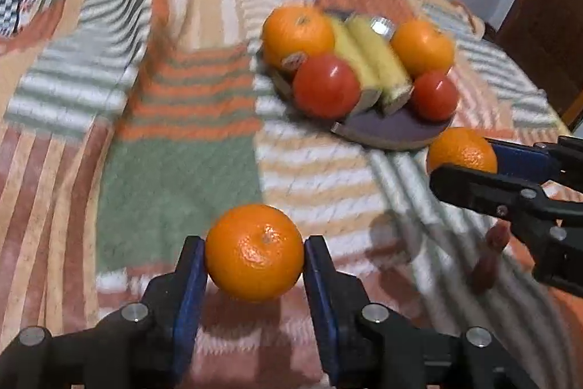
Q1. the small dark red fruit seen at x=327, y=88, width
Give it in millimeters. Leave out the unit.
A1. 49

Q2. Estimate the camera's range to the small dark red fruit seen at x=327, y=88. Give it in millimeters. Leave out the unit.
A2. 243

